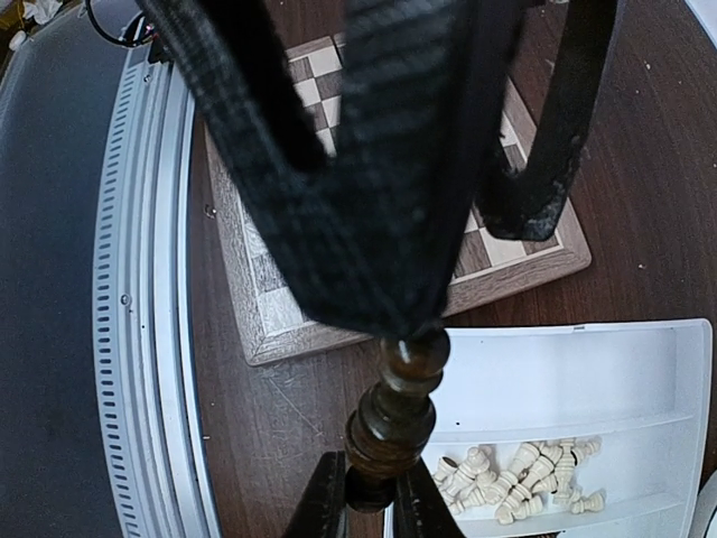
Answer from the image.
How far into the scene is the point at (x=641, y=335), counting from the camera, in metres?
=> 0.27 metres
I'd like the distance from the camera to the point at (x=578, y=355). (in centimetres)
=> 27 centimetres
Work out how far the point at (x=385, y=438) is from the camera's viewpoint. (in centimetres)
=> 6 centimetres
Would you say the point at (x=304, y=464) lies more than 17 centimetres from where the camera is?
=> Yes
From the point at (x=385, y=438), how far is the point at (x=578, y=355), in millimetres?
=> 271 millimetres
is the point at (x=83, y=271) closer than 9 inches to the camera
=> No
